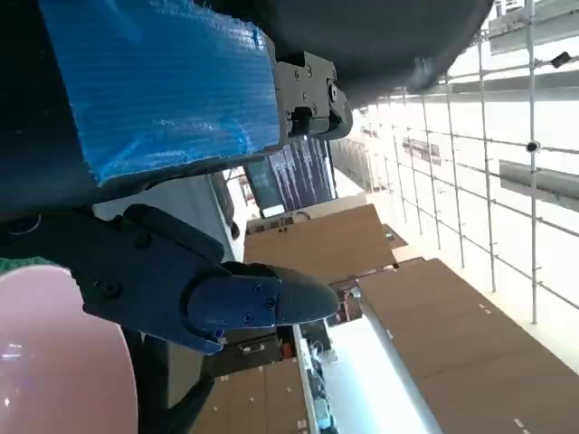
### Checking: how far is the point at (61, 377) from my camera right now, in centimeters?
29.6 centimeters

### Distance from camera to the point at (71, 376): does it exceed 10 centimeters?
Yes

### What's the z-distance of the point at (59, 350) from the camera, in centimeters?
29.6 centimeters

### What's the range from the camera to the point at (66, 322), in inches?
11.6 inches

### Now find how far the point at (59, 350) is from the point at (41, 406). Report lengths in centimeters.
4.4 centimeters

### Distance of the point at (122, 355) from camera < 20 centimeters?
No

